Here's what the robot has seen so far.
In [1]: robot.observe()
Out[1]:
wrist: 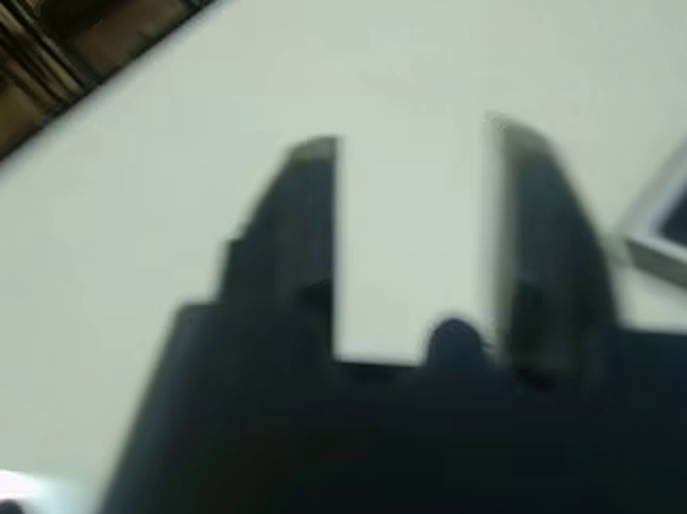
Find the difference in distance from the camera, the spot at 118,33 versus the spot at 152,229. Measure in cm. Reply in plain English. Estimated 180.3 centimeters.
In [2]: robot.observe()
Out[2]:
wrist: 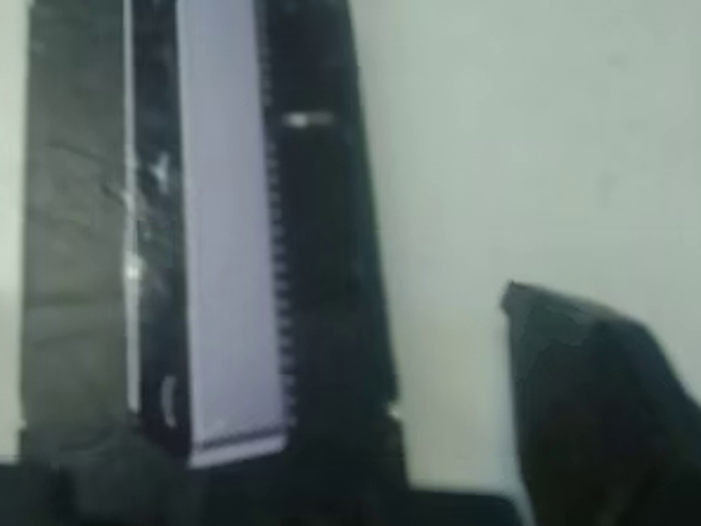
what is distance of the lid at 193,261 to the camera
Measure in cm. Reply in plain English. It's about 10.4 centimeters away.
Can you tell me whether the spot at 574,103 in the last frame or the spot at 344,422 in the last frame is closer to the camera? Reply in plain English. The spot at 344,422 in the last frame.
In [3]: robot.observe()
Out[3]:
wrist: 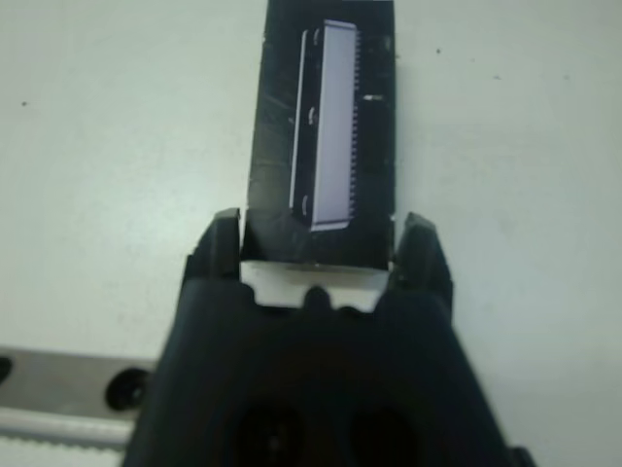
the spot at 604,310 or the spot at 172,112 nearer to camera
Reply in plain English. It looks like the spot at 604,310 is nearer.
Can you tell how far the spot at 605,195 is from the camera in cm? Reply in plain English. The spot at 605,195 sits about 12.2 centimeters away.
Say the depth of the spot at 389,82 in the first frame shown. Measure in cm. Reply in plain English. The depth is 43.3 centimeters.
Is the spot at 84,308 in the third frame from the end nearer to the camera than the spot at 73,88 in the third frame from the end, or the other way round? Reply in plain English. That would be the spot at 84,308 in the third frame from the end.
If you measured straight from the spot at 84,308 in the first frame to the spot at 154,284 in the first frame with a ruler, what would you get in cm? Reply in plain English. I get 5.8 centimeters.
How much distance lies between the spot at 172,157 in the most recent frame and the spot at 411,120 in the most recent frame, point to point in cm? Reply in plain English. Approximately 11.7 centimeters.
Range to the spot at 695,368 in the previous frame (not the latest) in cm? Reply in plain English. Depth: 14.3 centimeters.
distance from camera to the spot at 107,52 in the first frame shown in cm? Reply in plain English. It's about 228.3 centimeters away.
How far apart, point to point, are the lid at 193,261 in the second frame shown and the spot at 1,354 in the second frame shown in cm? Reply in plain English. I'd say 4.3 centimeters.
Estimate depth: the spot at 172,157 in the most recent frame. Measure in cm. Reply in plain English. That's 14.0 centimeters.
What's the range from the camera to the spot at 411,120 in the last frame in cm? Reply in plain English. Roughly 13.7 centimeters from the viewpoint.
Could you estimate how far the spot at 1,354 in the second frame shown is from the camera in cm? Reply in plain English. It's roughly 11.5 centimeters from the lens.
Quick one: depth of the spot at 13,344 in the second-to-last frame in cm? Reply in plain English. About 11.6 centimeters.
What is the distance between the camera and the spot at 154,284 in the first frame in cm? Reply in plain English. 41.4 centimeters, roughly.
